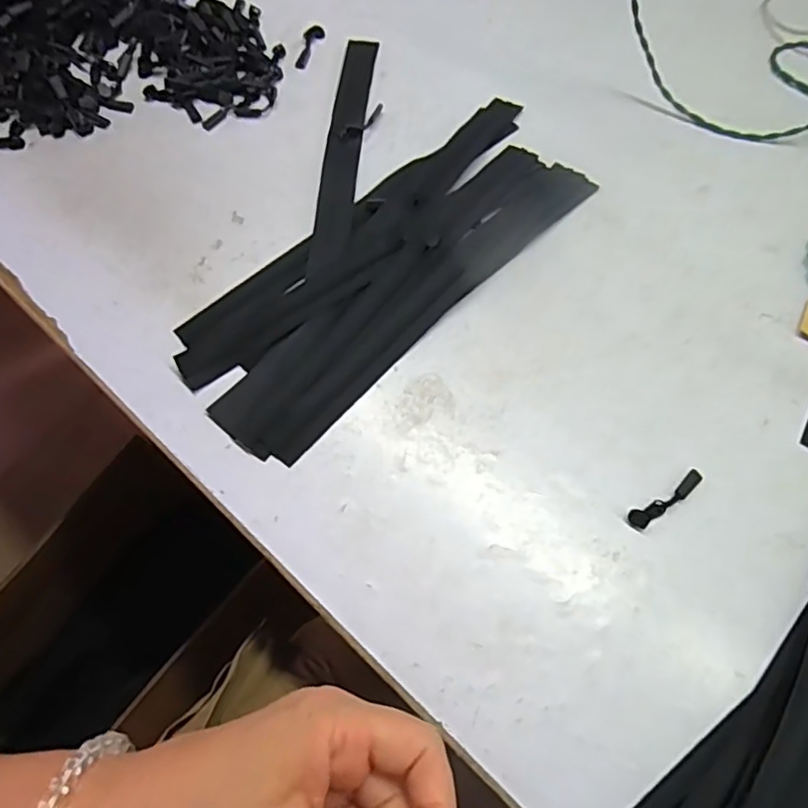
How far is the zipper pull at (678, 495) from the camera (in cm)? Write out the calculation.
Edge pixels: (629, 525), (699, 473)
Actual size ≈ 5.9 cm
Size in pixels = √((699 − 629)² + (525 − 473)²) = 87 px
Focal length ≈ 590 px
Distance from the camera = focal length × actual size / size in pixels = 590 × 5.9 / 87 = 40.0 cm
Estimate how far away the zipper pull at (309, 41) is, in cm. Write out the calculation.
Edge pixels: (321, 26), (295, 67)
Actual size ≈ 4.8 cm
Size in pixels = √((321 − 295)² + (67 − 26)²) = 49 px
Distance from the camera = focal length × actual size / size in pixels = 590 × 4.8 / 49 = 57.8 cm
